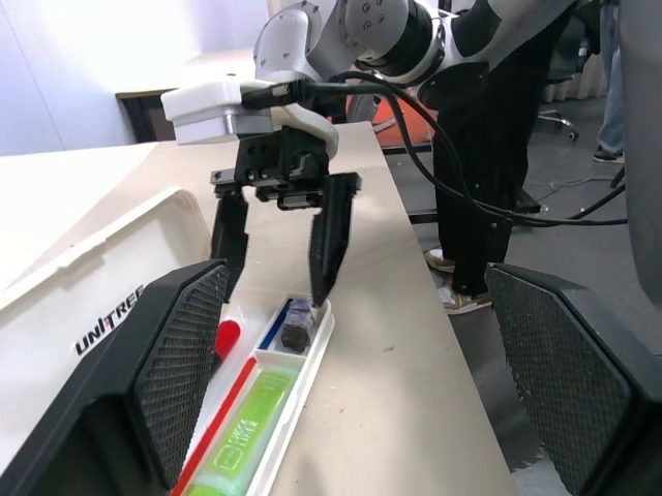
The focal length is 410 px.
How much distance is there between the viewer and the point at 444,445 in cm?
20.6

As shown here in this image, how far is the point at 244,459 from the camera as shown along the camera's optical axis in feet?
0.669

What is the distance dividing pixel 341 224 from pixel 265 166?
0.194 ft

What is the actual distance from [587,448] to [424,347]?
204 millimetres

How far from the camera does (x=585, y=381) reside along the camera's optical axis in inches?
2.58

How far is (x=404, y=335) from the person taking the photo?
0.277 meters

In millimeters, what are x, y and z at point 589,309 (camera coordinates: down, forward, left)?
(11, 70, -45)

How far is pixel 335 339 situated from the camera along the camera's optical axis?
27.6 cm

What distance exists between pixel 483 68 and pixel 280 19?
0.180 meters

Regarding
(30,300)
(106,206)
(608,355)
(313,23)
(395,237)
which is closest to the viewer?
(608,355)

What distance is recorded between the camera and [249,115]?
20.3 centimetres

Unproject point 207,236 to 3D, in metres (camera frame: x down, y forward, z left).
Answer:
(-0.009, 0.267, 0.080)

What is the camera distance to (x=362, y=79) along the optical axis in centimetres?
29.1

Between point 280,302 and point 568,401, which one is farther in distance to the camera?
point 280,302

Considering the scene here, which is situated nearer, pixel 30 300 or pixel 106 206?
pixel 30 300

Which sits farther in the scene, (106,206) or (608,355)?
(106,206)

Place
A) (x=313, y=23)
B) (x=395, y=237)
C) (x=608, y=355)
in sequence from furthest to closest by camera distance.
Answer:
(x=395, y=237)
(x=313, y=23)
(x=608, y=355)

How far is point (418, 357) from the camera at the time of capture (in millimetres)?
259

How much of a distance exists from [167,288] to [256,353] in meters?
0.191

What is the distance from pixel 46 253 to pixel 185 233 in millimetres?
275

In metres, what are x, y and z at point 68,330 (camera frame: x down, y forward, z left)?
(0.038, 0.191, 0.124)

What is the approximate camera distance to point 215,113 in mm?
192

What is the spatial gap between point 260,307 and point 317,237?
9.3 cm
